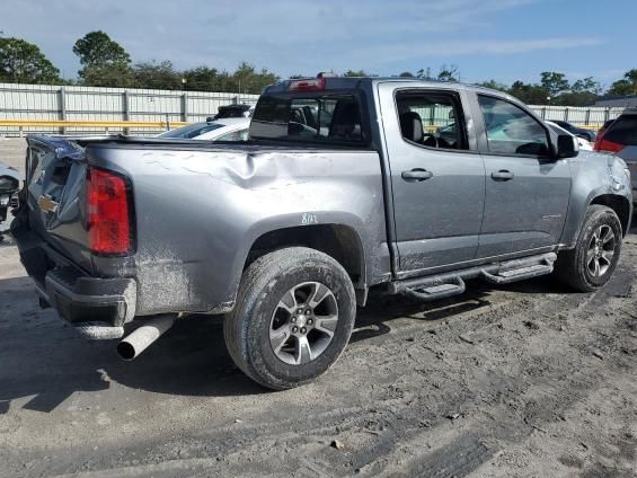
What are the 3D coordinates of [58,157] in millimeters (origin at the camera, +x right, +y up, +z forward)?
(-1609, 505, 3731)

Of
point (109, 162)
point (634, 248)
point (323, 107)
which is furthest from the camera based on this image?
point (634, 248)

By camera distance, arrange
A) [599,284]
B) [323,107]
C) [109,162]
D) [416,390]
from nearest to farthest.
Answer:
[109,162], [416,390], [323,107], [599,284]

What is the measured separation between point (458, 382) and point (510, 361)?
59 centimetres

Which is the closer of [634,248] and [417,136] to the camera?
[417,136]

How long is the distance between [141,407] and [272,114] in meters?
2.75

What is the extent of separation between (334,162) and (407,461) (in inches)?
71.6

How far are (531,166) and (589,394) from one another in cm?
202

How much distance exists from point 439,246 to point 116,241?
2.36 m

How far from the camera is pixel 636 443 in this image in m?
3.33

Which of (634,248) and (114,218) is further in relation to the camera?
(634,248)

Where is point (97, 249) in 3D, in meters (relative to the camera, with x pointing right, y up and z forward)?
(-1.16, -0.06, 3.19)

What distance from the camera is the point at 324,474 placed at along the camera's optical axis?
3.00 meters

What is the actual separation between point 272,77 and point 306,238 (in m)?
51.2

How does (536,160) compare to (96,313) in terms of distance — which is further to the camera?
(536,160)

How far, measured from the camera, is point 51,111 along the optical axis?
2811 centimetres

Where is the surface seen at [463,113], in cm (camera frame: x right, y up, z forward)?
(115, 100, 480)

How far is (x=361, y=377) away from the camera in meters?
4.07

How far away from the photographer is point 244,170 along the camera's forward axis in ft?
11.3

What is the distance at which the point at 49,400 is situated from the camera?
3675 millimetres

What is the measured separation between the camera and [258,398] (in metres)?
3.77

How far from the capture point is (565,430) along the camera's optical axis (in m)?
3.46

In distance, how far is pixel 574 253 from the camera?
19.1 feet
